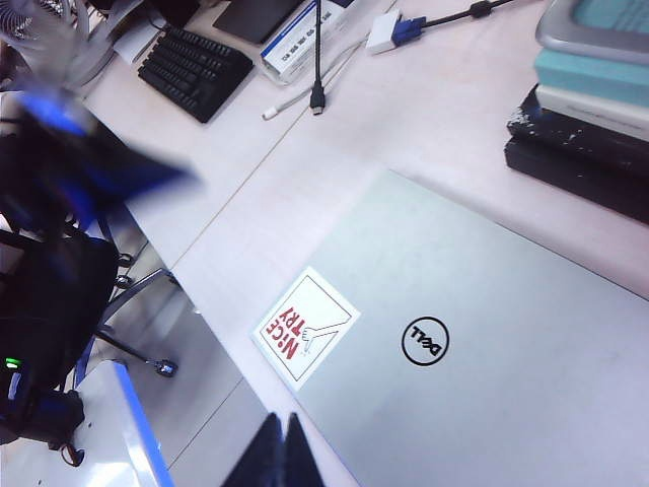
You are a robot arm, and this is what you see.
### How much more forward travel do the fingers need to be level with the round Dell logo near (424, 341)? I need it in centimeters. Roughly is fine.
22 cm.

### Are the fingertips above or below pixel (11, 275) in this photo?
Below.

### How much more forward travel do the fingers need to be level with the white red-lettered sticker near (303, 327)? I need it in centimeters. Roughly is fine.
28 cm.

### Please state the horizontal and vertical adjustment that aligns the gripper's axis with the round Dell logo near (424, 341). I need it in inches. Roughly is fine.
3 in right and 7 in down.

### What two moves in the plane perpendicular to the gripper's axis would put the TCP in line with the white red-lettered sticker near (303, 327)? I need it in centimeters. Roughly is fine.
2 cm left and 23 cm down.

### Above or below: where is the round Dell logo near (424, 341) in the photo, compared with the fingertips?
Above.

